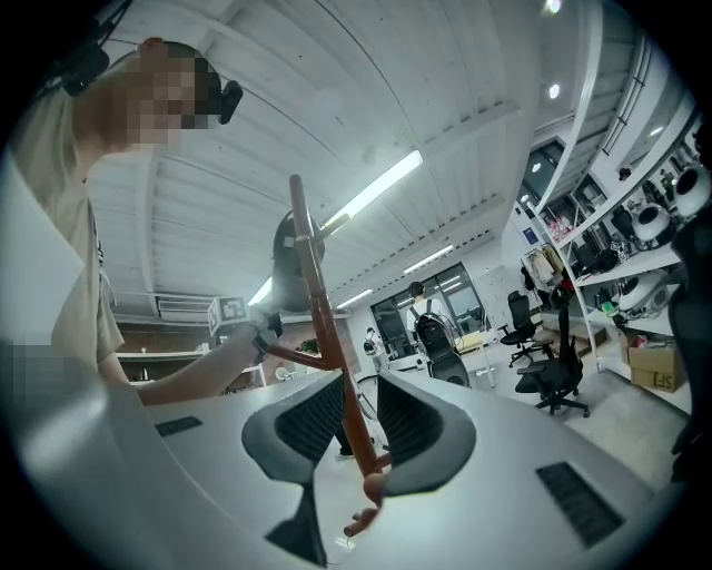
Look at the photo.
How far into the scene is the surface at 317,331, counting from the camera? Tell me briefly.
Along the camera's viewing axis, the surface at 317,331 is 245 mm out.
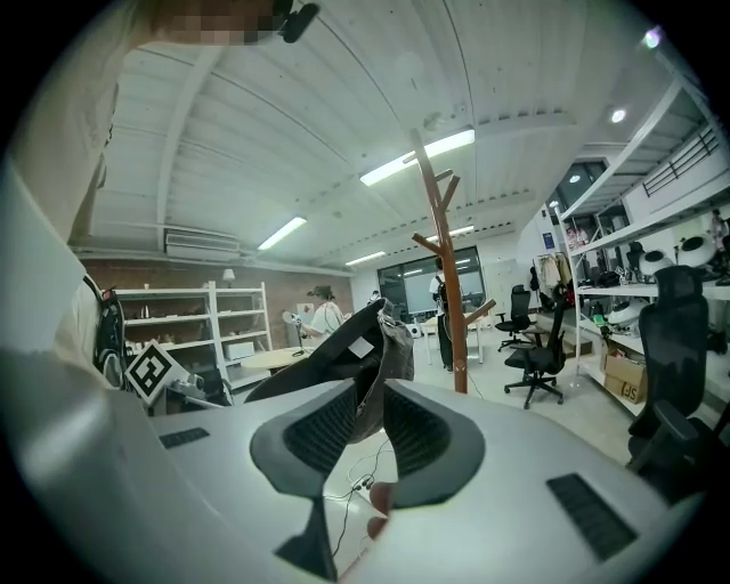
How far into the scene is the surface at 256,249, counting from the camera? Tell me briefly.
Along the camera's viewing axis, the surface at 256,249 is 3377 mm out.
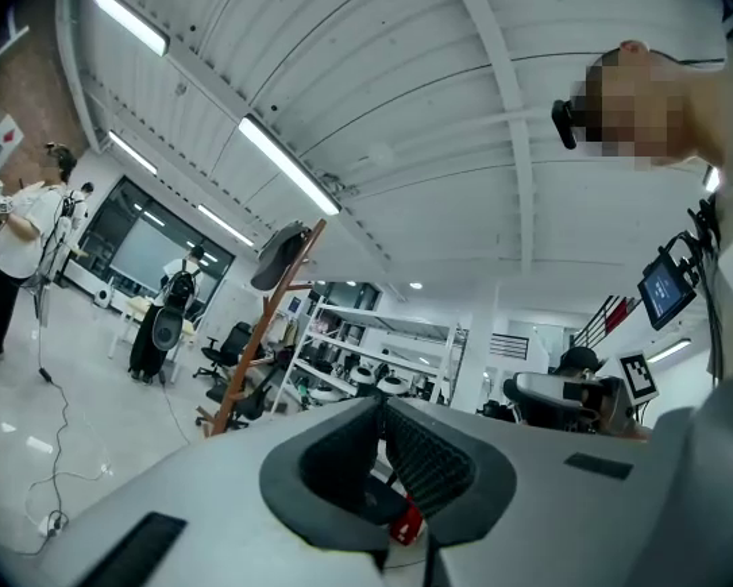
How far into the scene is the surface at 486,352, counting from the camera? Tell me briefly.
Along the camera's viewing axis, the surface at 486,352 is 1851 mm out.
